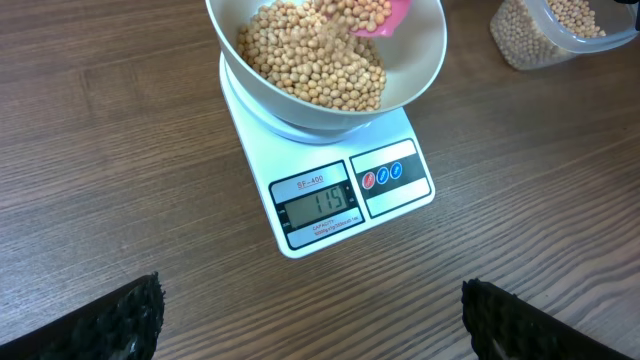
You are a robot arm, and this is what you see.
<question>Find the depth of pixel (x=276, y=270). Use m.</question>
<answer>About 0.255 m</answer>
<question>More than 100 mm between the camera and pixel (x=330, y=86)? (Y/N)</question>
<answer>Y</answer>
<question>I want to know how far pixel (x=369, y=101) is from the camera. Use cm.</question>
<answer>About 26.3 cm</answer>
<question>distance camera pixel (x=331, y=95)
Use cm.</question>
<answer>About 25.5 cm</answer>
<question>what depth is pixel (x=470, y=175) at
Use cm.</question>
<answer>About 32.7 cm</answer>
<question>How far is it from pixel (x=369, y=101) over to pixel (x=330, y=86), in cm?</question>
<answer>About 3.4 cm</answer>
